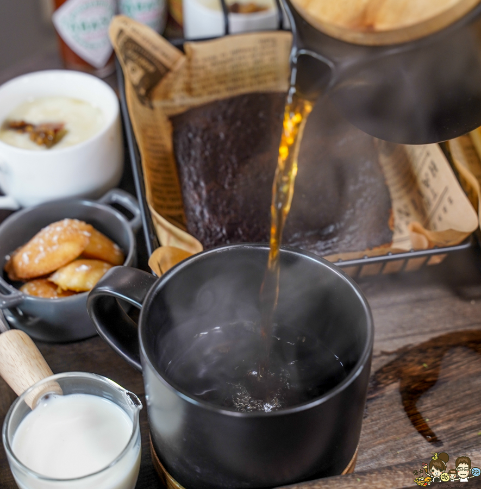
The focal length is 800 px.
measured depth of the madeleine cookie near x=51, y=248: 364 millimetres
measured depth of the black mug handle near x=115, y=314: 302 millimetres
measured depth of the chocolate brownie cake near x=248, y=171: 442 millimetres
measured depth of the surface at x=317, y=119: 472 millimetres
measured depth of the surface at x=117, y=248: 386 millimetres
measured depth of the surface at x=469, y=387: 343 millimetres
